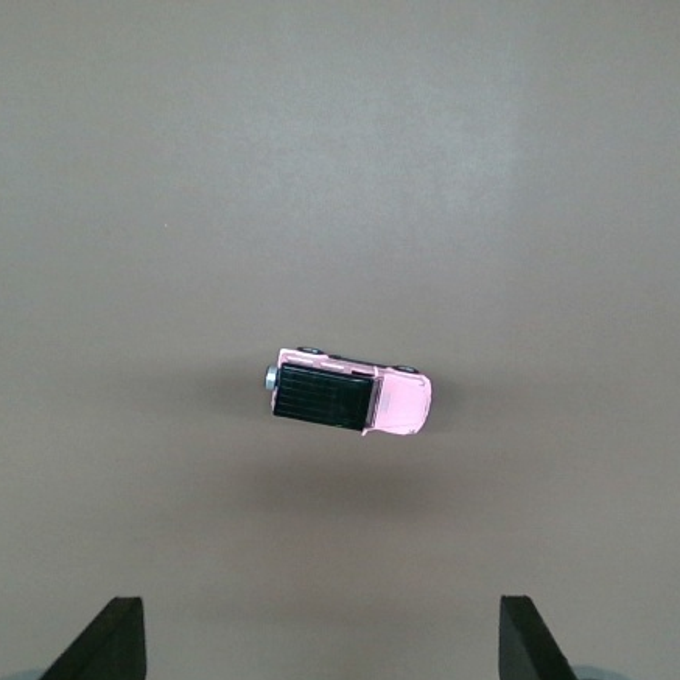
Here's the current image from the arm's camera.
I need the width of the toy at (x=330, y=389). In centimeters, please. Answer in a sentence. The width of the toy at (x=330, y=389) is 5.3cm.
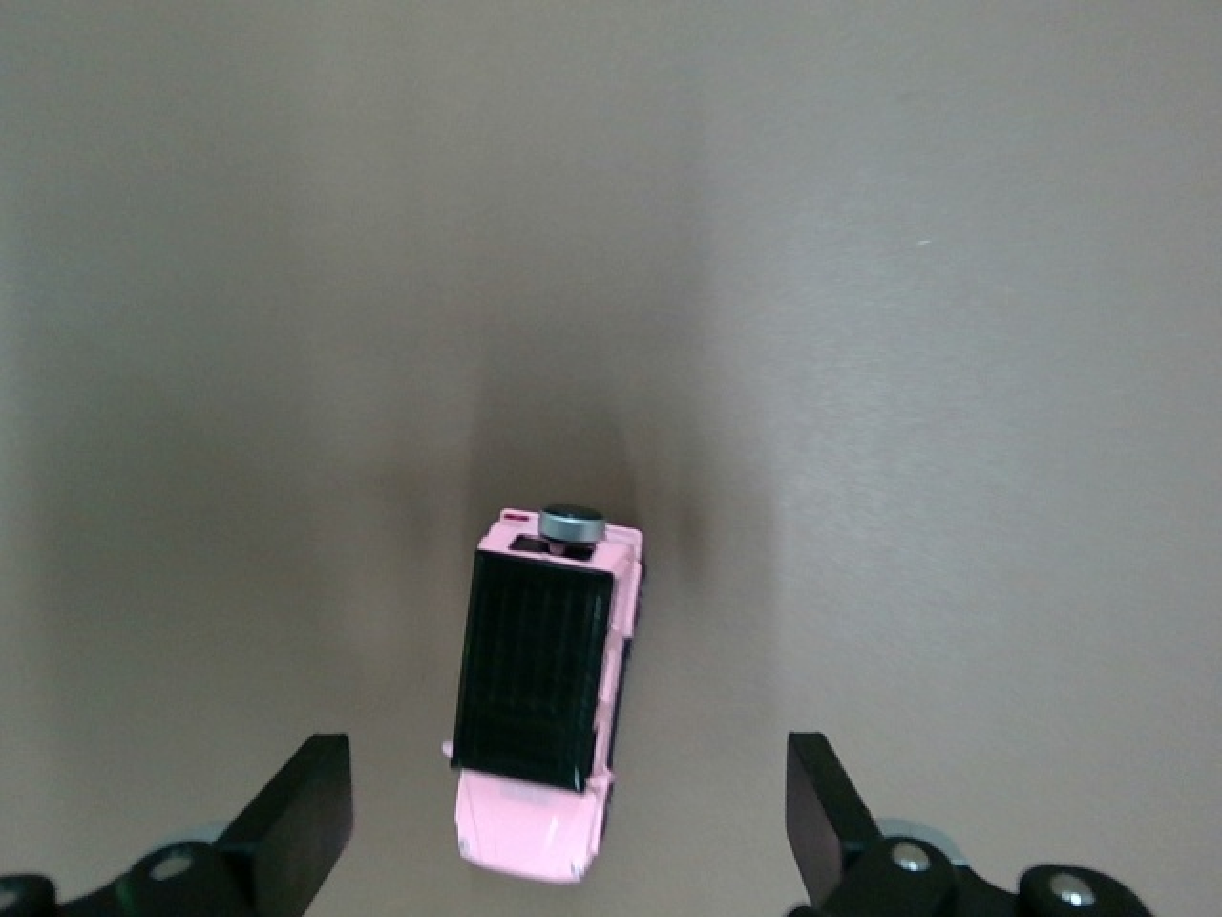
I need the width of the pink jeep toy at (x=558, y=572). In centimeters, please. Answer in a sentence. The width of the pink jeep toy at (x=558, y=572) is 5.2cm.
